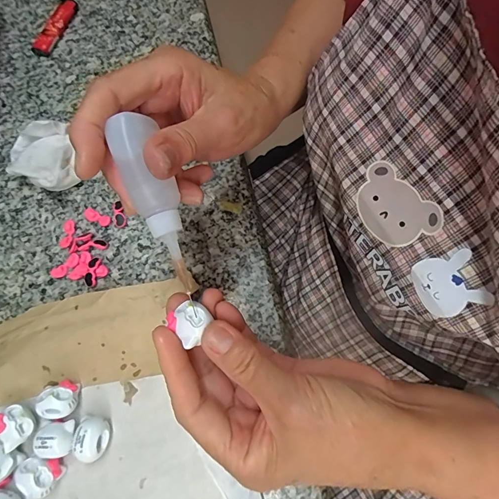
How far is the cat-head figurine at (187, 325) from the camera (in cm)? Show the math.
Endpoints: (174, 310), (200, 344)
True size ~ 2.3 cm
Apparent size = sqrt((200 - 174)**2 + (344 - 310)**2) = 43 px
Focal length ~ 360 px
Distance from the camera = focal length * true size / apparent size = 360 * 2.3 / 43 = 19.3 cm
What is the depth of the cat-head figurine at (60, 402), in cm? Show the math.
Endpoints: (35, 400), (79, 400)
True size ~ 3.0 cm
Apparent size = 79 - 35 = 44 px
Distance from the camera = focal length * true size / apparent size = 360 * 3.0 / 44 = 24.5 cm
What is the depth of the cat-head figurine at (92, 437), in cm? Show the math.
Endpoints: (92, 415), (92, 463)
True size ~ 3.2 cm
Apparent size = 463 - 415 = 48 px
Distance from the camera = focal length * true size / apparent size = 360 * 3.2 / 48 = 24.0 cm
